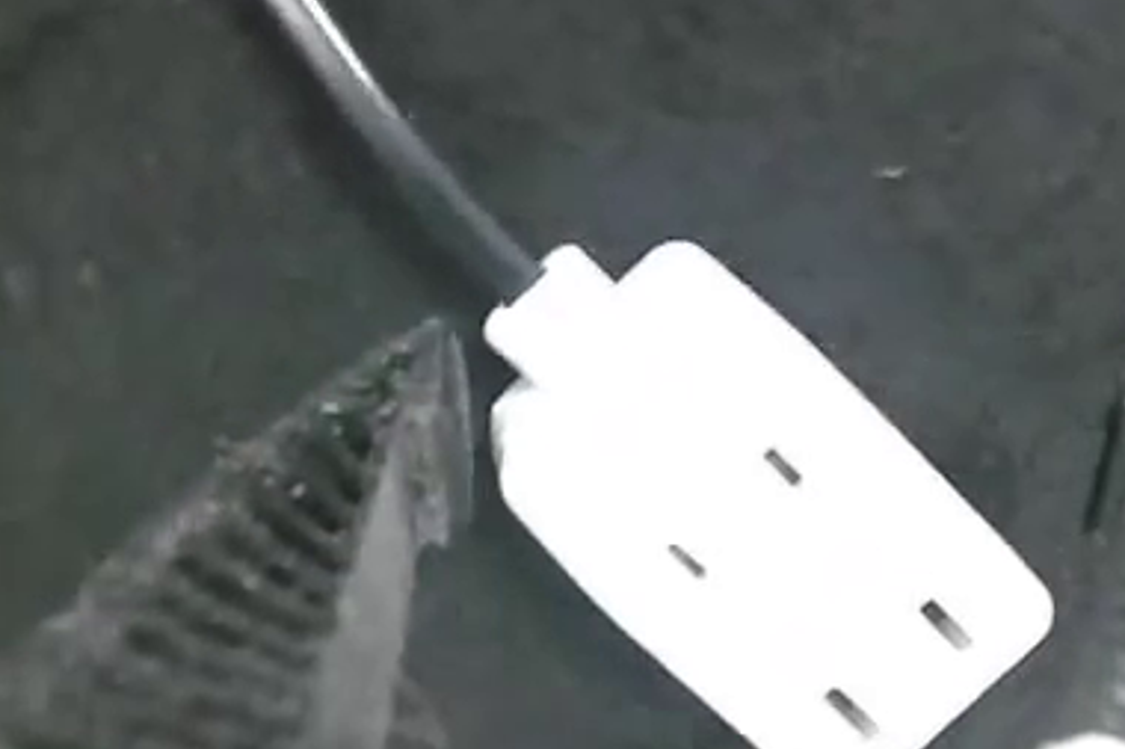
Give me a length estimate for the white plug at (694, 463). Answer in cm.

~5.3 centimeters.

width of the white plug at (694, 463) (cm)?

~2.9 centimeters.

